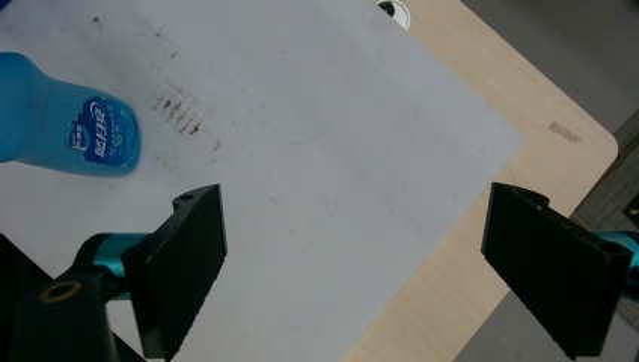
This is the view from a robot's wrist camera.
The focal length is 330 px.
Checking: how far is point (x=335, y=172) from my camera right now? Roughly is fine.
16in.
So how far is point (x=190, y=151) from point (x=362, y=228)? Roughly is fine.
9in.
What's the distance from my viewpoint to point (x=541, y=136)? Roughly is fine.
17in.
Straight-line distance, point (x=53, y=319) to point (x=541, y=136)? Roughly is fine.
20in.
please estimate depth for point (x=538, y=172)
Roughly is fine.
17in.
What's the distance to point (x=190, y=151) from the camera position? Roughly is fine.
15in.
